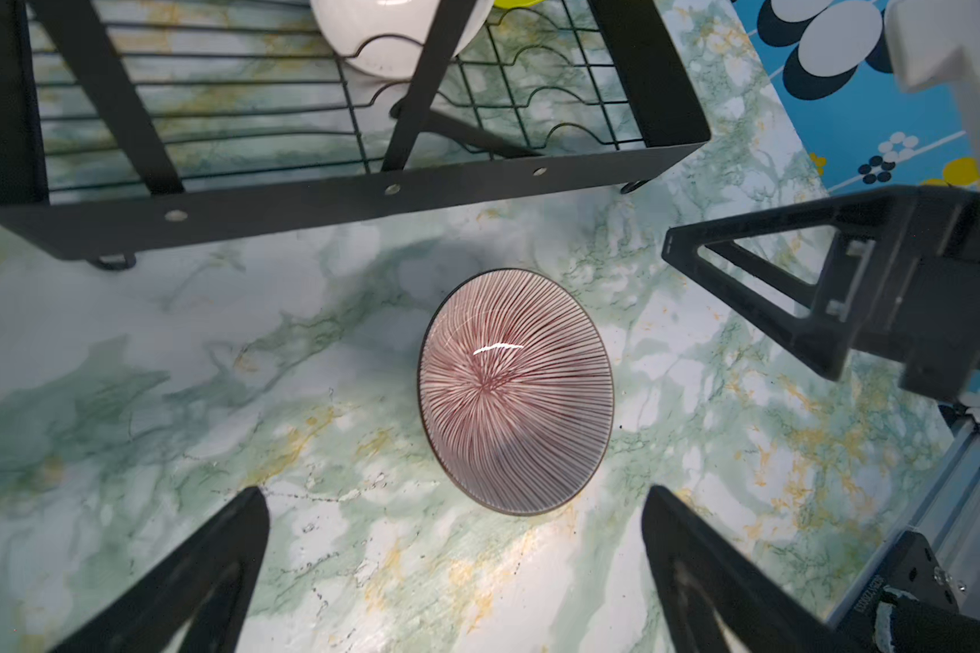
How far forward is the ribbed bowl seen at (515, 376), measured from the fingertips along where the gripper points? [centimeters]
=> 13.9
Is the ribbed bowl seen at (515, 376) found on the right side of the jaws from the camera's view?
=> yep
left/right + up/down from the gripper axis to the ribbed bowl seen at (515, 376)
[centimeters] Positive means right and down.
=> 4.5, 7.3
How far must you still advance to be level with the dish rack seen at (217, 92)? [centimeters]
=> 20.6
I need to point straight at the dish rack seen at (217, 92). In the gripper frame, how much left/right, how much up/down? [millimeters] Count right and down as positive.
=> -145, -82
